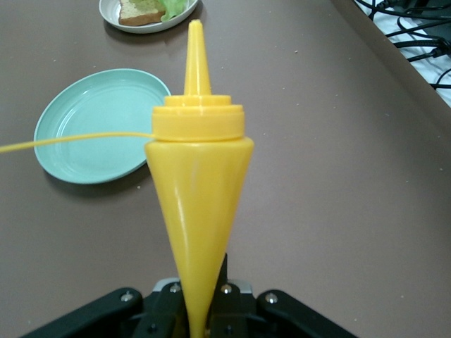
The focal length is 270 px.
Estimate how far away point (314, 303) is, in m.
0.273
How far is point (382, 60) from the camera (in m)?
0.425
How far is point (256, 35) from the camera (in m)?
0.477
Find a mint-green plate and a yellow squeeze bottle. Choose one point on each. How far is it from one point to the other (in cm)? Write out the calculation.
Mint-green plate: pixel (115, 100), depth ≈ 41.9 cm
Yellow squeeze bottle: pixel (199, 153), depth ≈ 8.8 cm
Gap across the image ≈ 19.4 cm
Depth gap = 41.9 - 8.8 = 33.1 cm
Total distance = sqrt(gap across the image^2 + depth gap^2) = sqrt(19.4^2 + 33.1^2) = 38.4 cm
